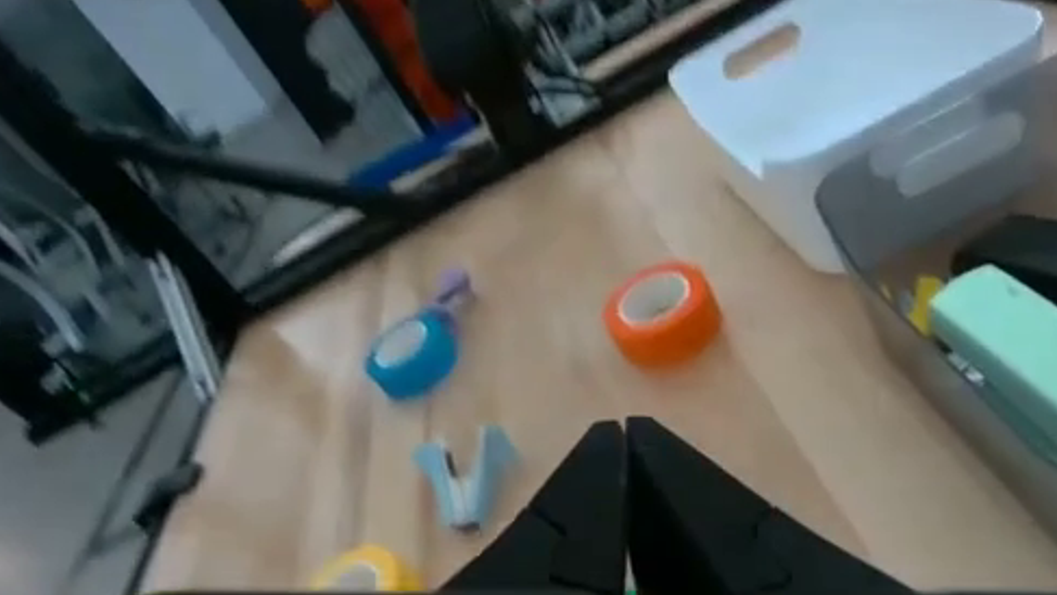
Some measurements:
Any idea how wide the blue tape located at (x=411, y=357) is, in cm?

6.7

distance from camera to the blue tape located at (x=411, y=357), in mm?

480

